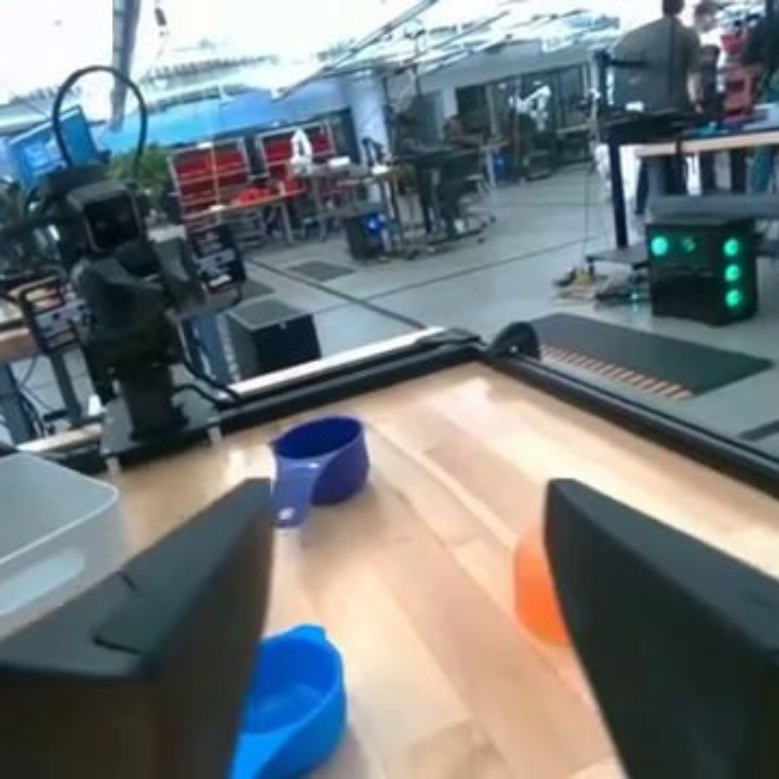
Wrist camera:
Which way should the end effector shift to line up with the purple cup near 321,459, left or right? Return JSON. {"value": "left"}
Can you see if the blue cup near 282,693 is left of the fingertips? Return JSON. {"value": true}
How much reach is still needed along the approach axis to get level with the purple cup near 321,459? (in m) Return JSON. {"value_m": 0.373}
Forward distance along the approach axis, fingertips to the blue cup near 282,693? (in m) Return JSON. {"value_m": 0.174}
